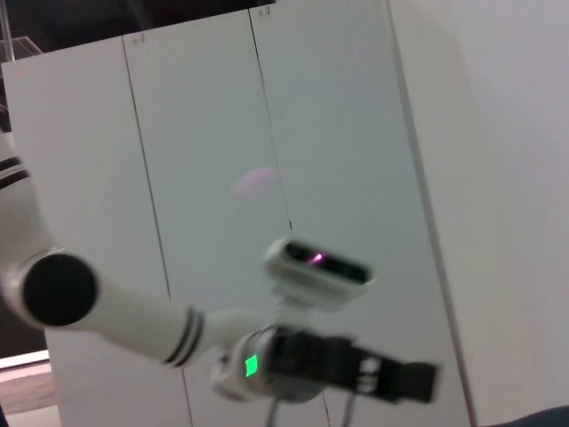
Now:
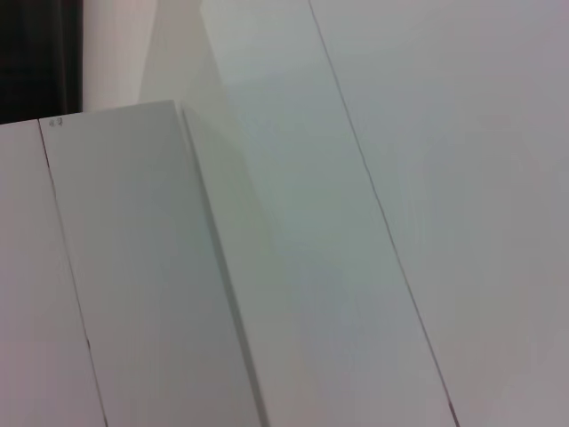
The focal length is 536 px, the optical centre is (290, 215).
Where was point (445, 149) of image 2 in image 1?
out of view
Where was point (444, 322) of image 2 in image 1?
out of view
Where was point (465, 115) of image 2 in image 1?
out of view
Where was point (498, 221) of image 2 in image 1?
out of view
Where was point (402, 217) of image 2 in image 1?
out of view
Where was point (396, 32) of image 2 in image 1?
out of view
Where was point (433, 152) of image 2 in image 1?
out of view
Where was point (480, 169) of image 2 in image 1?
out of view
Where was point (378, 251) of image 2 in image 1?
out of view
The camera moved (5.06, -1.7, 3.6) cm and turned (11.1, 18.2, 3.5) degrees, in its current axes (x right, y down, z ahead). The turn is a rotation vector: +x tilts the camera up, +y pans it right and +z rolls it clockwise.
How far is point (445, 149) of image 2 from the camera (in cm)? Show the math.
Same point in image 1: out of view, so can't triangulate
Depth: about 52.6 cm
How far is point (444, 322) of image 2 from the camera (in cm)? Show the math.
Same point in image 1: out of view, so can't triangulate
Depth: about 57.4 cm
